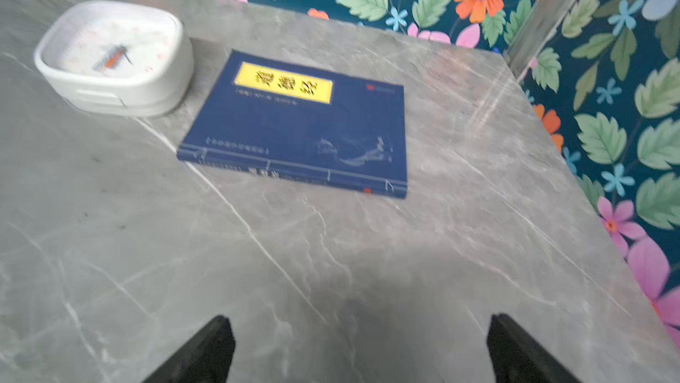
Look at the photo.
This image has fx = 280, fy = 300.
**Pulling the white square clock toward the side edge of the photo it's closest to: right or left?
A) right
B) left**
B)

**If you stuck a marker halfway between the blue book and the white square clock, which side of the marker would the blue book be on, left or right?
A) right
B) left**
A)

